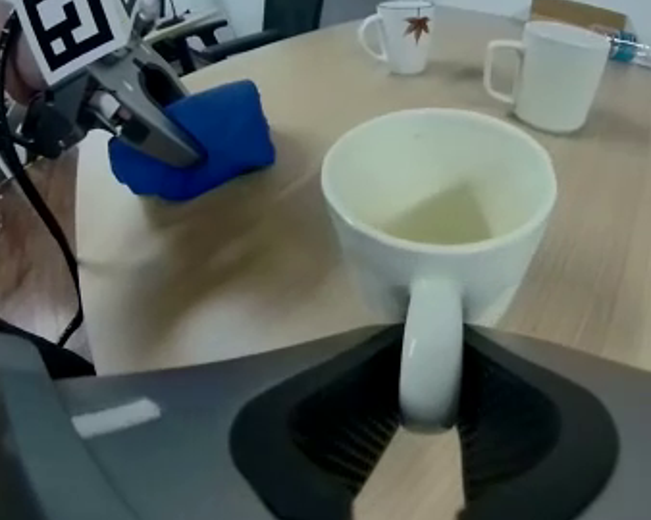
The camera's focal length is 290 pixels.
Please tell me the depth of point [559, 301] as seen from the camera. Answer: 5.3 in
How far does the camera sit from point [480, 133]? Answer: 4.1 in
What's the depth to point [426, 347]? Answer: 3.5 in
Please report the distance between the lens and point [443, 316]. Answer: 3.6 in
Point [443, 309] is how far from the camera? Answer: 3.7 in
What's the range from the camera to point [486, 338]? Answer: 3.4 in
